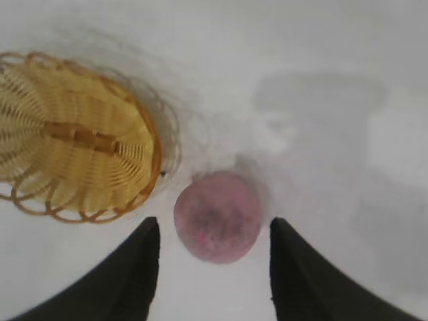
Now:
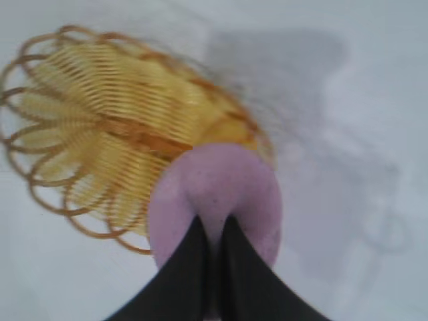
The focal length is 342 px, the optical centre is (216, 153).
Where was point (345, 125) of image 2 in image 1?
[226, 100]
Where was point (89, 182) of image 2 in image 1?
[36, 176]
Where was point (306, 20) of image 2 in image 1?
[184, 25]
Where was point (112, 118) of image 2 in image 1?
[53, 123]
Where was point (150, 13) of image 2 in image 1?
[75, 40]
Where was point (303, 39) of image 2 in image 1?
[184, 39]
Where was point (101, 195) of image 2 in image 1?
[46, 185]
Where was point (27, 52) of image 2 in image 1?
out of view
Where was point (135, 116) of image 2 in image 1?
[69, 119]
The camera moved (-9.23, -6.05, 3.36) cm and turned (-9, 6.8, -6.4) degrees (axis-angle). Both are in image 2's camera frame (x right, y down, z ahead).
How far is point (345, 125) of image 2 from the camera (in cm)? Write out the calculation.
Same point in image 1: (226, 100)
Lens distortion: small
With the camera's turn undone = (226, 100) rotated by (9, -6.8, 6.4) degrees = (194, 42)
Disparity in x = 194 − 345 = -151 px
Pixels from centre = 194 − 216 = -22 px
Depth = (focal length × move right − pixels from centre × move ahead) / disparity = (342 × (-9.23) − (-22) × 3.36) / (-151) = (-3156.66 − (-73.92)) / (-151) = -3082.74 / (-151) = 20.4 cm
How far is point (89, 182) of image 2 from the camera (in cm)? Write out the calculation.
Same point in image 1: (36, 176)
Lens distortion: small
With the camera's turn undone = (36, 176) rotated by (9, -6.8, 6.4) degrees = (-19, 98)
Disparity in x = -19 − 89 = -108 px
Pixels from centre = -19 − 216 = -235 px
Depth = (focal length × move right − pixels from centre × move ahead) / disparity = (342 × (-9.23) − (-235) × 3.36) / (-108) = (-3156.66 − (-789.6)) / (-108) = -2367.06 / (-108) = 21.9 cm
